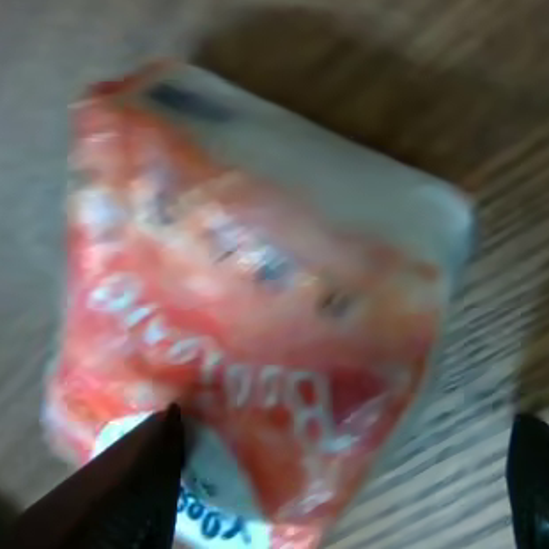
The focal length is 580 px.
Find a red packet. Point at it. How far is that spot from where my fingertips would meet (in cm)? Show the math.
Where the fingertips would meet: pixel (344, 439), depth ≈ 9.5 cm
Red packet: pixel (264, 301), depth ≈ 7.4 cm
Forward = object depth − fingertip depth = 7.4 − 9.5 = -2.1 cm
Right of the fingertips ≈ -1.0 cm
Down from the fingertips ≈ -2.5 cm
Total distance = √(forward² + right² + down²) = √((-2.1)² + (-1.0)² + (-2.5)²) = 3.4 cm
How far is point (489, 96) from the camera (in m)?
0.081
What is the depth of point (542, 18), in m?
0.075
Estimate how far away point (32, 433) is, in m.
0.141
